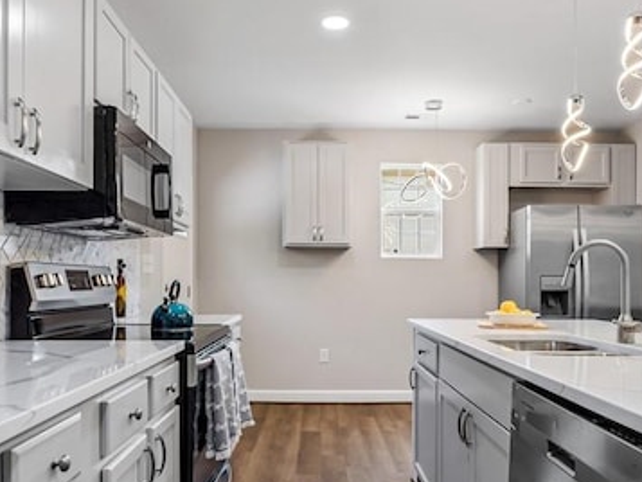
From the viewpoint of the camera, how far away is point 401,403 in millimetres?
5032

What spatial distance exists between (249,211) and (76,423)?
4050 mm

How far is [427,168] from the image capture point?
3938 mm

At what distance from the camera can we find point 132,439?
1500 millimetres

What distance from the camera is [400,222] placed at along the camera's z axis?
5228 millimetres

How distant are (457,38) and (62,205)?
2.26 metres

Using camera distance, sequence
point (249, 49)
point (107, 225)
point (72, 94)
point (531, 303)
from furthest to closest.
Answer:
point (531, 303), point (249, 49), point (107, 225), point (72, 94)

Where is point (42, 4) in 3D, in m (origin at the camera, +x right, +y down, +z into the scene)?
(-0.78, -0.66, 1.62)

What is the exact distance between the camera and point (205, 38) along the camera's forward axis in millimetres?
3215

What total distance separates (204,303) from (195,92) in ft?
6.22

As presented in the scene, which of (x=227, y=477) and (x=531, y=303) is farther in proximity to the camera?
(x=531, y=303)

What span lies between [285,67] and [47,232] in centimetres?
189

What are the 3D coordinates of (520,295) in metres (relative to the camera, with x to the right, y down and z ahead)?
(1.62, 0.45, 4.53)

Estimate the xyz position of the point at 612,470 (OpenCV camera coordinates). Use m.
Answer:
(0.51, 0.40, 0.96)

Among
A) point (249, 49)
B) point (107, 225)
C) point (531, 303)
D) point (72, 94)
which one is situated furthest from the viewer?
point (531, 303)

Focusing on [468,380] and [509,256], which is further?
[509,256]

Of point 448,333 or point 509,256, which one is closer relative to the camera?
point 448,333

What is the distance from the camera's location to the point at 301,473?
3176 mm

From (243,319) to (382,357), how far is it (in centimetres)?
131

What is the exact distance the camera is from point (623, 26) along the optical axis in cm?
299

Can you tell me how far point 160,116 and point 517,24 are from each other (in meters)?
1.91

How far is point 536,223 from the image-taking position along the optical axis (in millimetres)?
4408

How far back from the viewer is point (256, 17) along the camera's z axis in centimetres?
294
